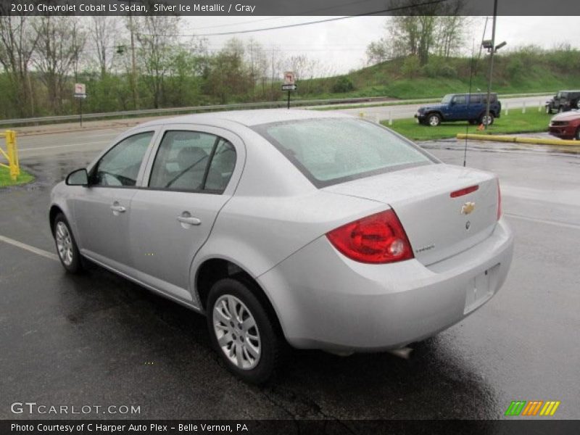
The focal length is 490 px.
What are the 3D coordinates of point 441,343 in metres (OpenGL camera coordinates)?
(1.06, -0.88, -3.44)

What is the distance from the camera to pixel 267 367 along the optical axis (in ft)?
9.37

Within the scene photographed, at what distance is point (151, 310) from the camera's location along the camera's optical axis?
4.10 m

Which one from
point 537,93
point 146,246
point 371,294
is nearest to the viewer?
point 371,294

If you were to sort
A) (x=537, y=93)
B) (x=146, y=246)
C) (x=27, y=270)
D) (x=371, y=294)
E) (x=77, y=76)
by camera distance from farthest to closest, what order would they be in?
(x=537, y=93) → (x=77, y=76) → (x=27, y=270) → (x=146, y=246) → (x=371, y=294)

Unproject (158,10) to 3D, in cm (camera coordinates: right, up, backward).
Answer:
(-1040, 1635, -3888)

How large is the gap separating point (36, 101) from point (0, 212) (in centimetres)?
3107

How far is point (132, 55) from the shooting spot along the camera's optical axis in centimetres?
3822

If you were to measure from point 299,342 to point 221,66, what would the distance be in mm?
45526

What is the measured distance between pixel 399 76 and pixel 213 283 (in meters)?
61.9

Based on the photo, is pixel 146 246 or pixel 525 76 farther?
pixel 525 76

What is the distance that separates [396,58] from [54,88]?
41.9 m

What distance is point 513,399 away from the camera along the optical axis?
2.79m

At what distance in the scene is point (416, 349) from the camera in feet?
11.1

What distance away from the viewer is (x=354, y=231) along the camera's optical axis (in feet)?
8.18

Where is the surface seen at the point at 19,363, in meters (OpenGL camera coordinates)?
(-1.81, -0.98, -3.30)

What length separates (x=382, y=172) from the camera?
311 centimetres

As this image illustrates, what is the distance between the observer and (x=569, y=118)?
1755 cm

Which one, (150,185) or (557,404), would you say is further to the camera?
(150,185)

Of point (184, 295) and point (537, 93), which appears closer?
point (184, 295)

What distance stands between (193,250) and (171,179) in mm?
660

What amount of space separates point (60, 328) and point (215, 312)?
4.90 ft

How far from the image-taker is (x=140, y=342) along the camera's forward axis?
354 cm
